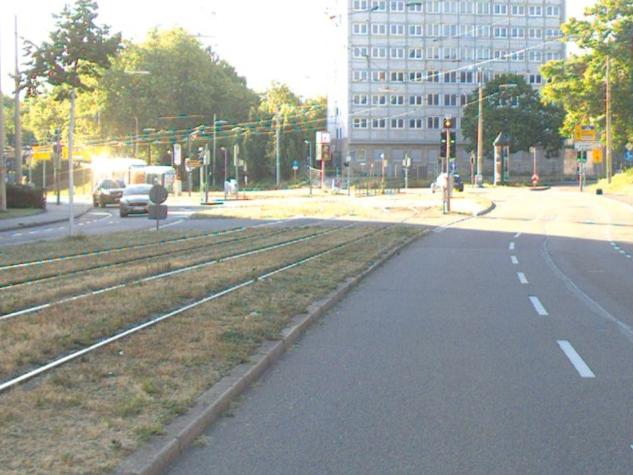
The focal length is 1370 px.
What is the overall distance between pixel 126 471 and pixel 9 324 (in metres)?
6.69

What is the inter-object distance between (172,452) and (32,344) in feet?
15.3

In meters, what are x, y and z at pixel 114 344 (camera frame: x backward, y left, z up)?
(-12.18, 1.74, -0.88)

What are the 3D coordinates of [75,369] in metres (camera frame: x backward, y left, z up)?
(-10.68, 1.81, -0.95)

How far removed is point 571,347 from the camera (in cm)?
1387

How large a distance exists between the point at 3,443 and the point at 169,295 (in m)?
9.62

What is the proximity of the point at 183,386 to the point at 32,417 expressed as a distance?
71.0 inches

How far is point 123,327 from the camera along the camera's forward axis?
1358 cm

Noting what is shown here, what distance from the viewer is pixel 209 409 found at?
30.1 ft

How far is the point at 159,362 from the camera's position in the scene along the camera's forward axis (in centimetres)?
1113

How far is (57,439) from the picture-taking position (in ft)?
26.0

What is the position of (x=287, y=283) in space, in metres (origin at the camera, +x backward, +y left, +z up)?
(-20.03, 0.41, -0.63)

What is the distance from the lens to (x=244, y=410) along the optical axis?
9.85 meters

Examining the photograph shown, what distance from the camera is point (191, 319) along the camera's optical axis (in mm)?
14437

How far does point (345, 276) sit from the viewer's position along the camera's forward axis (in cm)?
2303

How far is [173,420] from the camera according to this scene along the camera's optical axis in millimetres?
8654

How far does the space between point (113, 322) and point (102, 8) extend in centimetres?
2248
